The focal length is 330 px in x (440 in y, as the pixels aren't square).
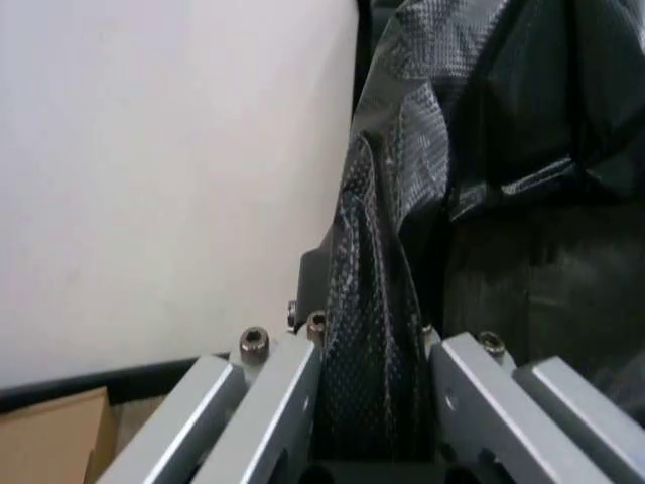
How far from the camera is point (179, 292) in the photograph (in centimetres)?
53.7

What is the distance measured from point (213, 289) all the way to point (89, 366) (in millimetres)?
211

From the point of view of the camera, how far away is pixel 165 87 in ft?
1.35

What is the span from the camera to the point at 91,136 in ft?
1.36

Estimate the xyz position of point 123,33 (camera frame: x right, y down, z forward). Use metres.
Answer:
(-0.231, -0.185, 0.379)

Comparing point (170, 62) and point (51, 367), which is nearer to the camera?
point (170, 62)

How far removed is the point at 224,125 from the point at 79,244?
0.823 feet

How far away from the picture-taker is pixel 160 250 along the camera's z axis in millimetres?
501

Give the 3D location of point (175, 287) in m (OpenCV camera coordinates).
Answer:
(-0.236, 0.054, 0.533)

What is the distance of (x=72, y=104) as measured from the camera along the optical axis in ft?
1.30

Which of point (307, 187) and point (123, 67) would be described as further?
point (307, 187)

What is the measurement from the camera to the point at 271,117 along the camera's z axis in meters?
0.46

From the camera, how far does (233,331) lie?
1.935 feet

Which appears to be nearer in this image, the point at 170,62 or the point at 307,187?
the point at 170,62

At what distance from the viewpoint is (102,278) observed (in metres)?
0.50

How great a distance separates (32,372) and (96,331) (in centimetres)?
9.4

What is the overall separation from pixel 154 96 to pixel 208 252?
0.19m

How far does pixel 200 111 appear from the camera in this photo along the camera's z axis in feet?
1.42

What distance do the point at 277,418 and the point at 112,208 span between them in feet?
1.60

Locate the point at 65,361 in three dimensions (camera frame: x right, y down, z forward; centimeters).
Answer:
(-40.3, 13.9, 51.1)

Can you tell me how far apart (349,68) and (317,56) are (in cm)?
4.7
